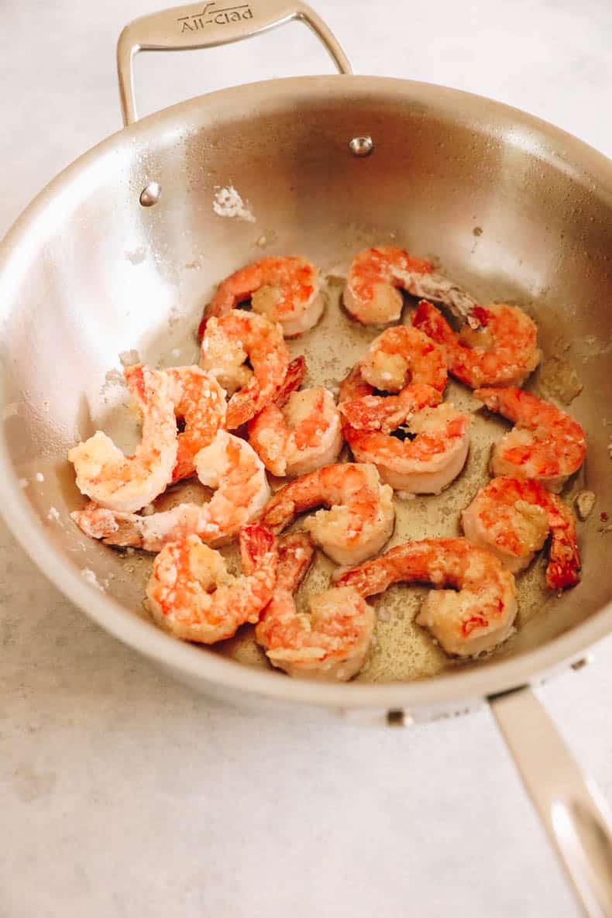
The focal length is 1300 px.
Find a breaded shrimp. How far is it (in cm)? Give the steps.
Location: (457, 605)
Endpoints: (369, 561), (514, 618)
Span in the image = sqrt((514 - 369)^2 + (618 - 561)^2) = 156 px
True span: about 7.1 cm
Distance from the camera = focal length * true span / span in the image = 1300 * 7.1 / 156 = 59.2 cm
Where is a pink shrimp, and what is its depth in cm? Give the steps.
Location: (192, 519)
Endpoints: (91, 537), (265, 475)
Span in the image = sqrt((265 - 91)^2 + (537 - 475)^2) = 185 px
True span: about 8.8 cm
Distance from the camera = focal length * true span / span in the image = 1300 * 8.8 / 185 = 61.8 cm
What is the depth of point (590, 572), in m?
0.613
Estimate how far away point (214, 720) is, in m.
0.595
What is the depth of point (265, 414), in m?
0.654
